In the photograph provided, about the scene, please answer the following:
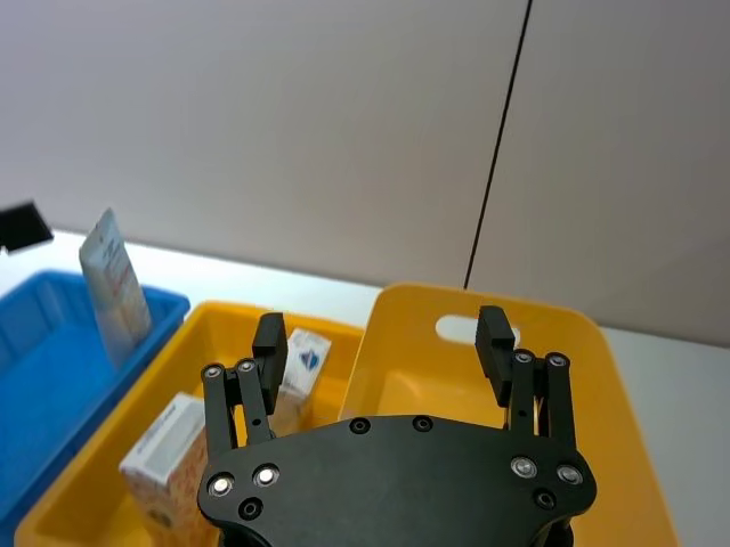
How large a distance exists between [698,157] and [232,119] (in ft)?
1.614

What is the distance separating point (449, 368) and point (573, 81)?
0.305 metres

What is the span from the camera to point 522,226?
0.515 m

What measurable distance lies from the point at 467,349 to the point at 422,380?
0.063 meters

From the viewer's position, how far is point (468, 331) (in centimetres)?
56.1

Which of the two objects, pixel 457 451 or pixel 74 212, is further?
pixel 74 212

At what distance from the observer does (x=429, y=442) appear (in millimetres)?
114

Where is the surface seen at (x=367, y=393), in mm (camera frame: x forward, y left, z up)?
(434, -1, -118)

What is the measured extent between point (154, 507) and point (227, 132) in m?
0.414

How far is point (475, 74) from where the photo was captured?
0.432m

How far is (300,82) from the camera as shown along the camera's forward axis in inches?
19.18

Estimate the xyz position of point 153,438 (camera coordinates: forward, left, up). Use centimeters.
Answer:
(28.6, 13.8, -10.7)

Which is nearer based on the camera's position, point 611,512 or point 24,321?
point 611,512

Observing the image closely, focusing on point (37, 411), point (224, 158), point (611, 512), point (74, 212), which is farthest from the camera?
point (74, 212)

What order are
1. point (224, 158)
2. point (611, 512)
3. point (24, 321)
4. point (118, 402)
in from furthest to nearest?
point (224, 158) > point (24, 321) > point (118, 402) > point (611, 512)

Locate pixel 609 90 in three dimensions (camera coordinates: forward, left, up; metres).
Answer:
(0.405, -0.221, 0.166)

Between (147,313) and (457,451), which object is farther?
(147,313)

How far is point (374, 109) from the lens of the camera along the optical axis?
48.4 cm

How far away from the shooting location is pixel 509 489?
101mm

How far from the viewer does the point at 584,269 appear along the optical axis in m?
0.525

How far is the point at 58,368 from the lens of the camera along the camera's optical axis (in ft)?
1.518

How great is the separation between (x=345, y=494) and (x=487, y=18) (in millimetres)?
424

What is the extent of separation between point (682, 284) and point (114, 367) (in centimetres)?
61.5
